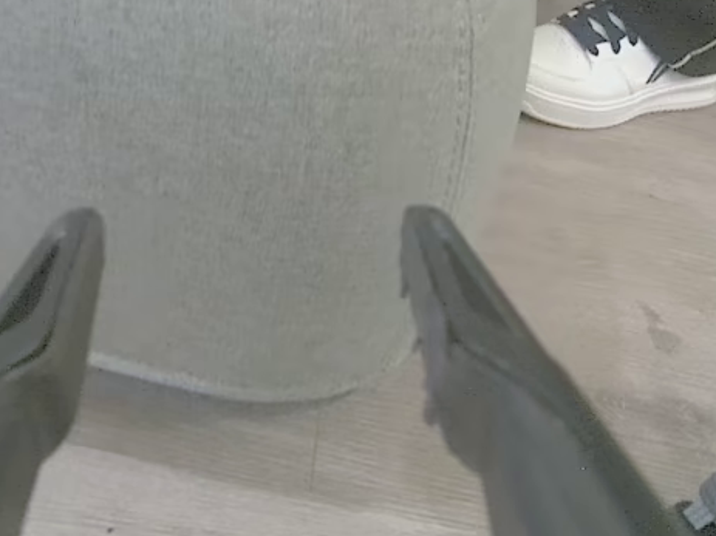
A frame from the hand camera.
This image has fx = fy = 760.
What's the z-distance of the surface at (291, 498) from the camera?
Approx. 45.0 cm.
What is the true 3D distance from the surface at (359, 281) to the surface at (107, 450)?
Approx. 22.3 cm.
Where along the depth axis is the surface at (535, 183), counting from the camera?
Approx. 68.4 cm.
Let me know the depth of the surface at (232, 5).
Approx. 21.6 cm.
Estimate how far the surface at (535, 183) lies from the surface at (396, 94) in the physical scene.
Approx. 46.4 cm.
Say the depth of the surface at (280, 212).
Approx. 26.4 cm.
